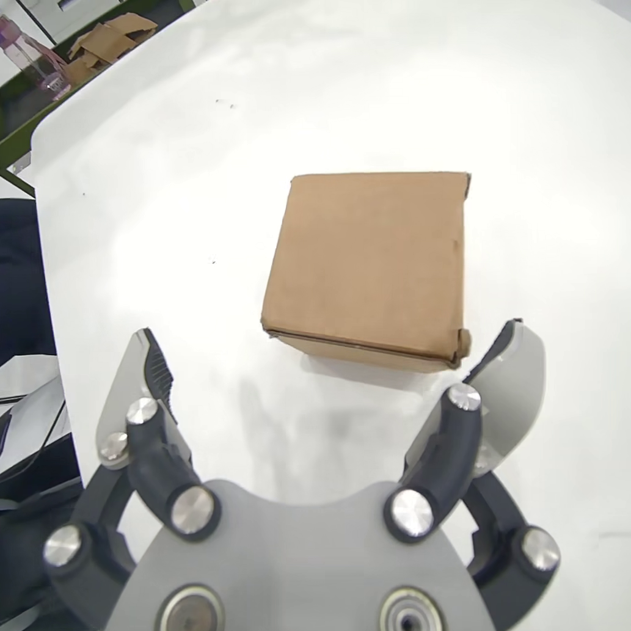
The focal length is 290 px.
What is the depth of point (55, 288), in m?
0.277
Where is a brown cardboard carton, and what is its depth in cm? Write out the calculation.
Pixel: (366, 278)
Edge pixels: (270, 271), (462, 271)
Size in pixels = 462 - 270 = 192 px
Real size ≈ 8.2 cm
Distance = focal length * real size / size in pixels = 290 * 8.2 / 192 = 12.4 cm
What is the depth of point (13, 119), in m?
0.717
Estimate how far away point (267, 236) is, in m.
0.236
